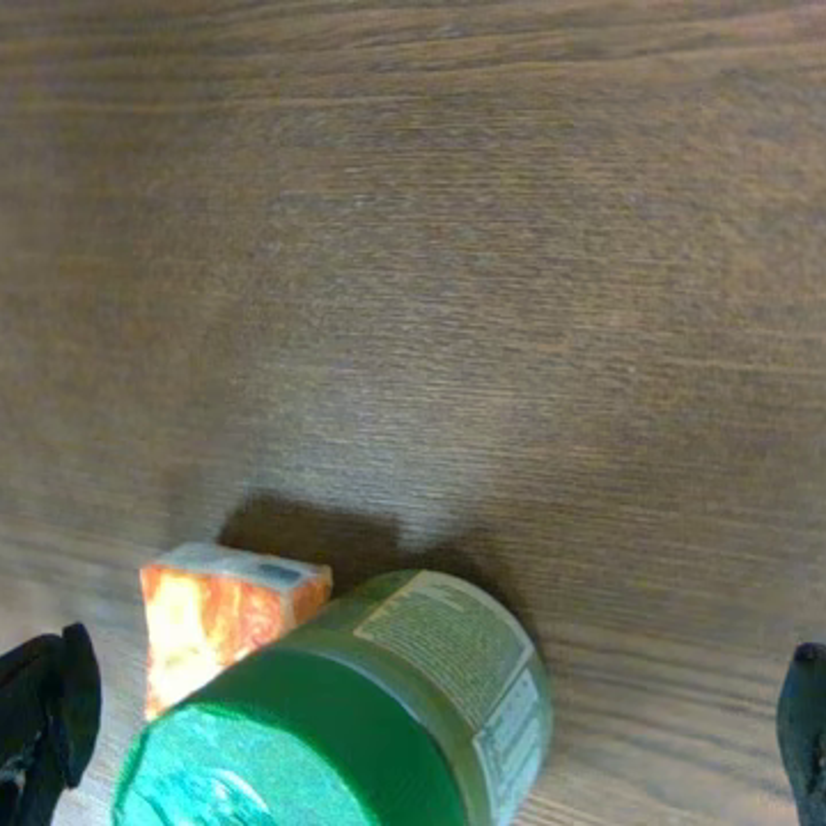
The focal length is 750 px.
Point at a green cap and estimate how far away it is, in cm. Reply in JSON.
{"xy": [292, 746], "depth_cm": 12.2}
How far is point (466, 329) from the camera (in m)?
0.193
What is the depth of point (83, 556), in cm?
26.3
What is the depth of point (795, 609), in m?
0.166
